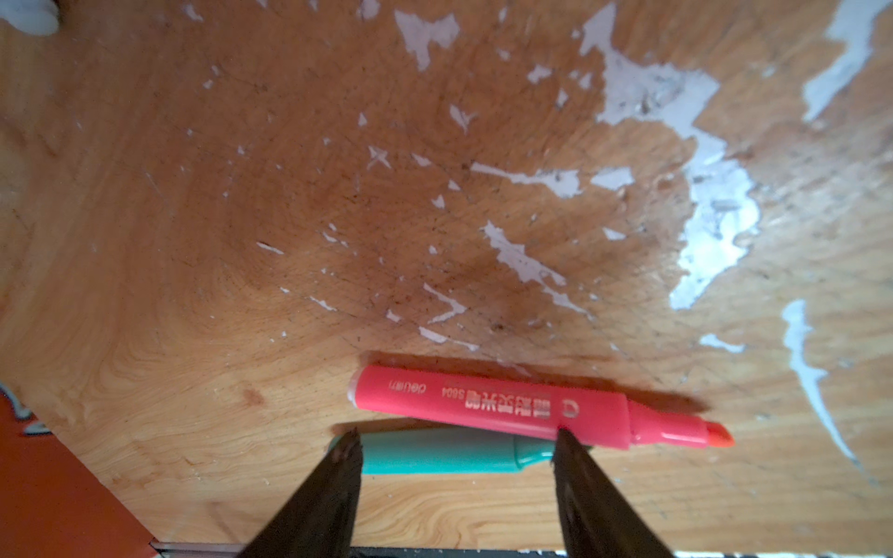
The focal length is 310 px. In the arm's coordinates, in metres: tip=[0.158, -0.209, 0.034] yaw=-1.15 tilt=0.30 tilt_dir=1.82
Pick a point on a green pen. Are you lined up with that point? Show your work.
Green pen: at (454, 450)
Spot straight below the gripper: (465, 406)
Error right in the picture ≈ -0.006 m
Error up in the picture ≈ -0.028 m
Picture right, in the arm's axes = (cos(yaw), sin(yaw)) = (cos(-1.15), sin(-1.15)) = (0.408, -0.913)
Picture up, in the arm's axes = (-sin(yaw), cos(yaw)) = (0.913, 0.408)
Move = error right × picture right + error up × picture up = -0.006 × (0.408, -0.913) + (-0.028) × (0.913, 0.408) = (-0.028, -0.006) m
Goal = tip + move = (0.158, -0.209) + (-0.028, -0.006) = (0.130, -0.215) m
Distance to move = √((-0.028)² + (-0.006)²) = 0.029 m
Lined up (within 0.02 m)? 0.029 ≥ 0.02, so no
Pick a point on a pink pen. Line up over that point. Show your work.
Pink pen: at (516, 408)
Spot straight below the gripper: (465, 406)
Error right in the picture ≈ 0.016 m
Error up in the picture ≈ 0.002 m
Picture right, in the arm's axes = (cos(yaw), sin(yaw)) = (cos(-1.15), sin(-1.15)) = (0.408, -0.913)
Picture up, in the arm's axes = (-sin(yaw), cos(yaw)) = (0.913, 0.408)
Move = error right × picture right + error up × picture up = 0.016 × (0.408, -0.913) + 0.002 × (0.913, 0.408) = (0.008, -0.014) m
Goal = tip + move = (0.158, -0.209) + (0.008, -0.014) = (0.166, -0.223) m
Distance to move = √(0.008² + (-0.014)²) = 0.016 m
Already lined up (within 0.02 m)? 0.016 < 0.02, so yes
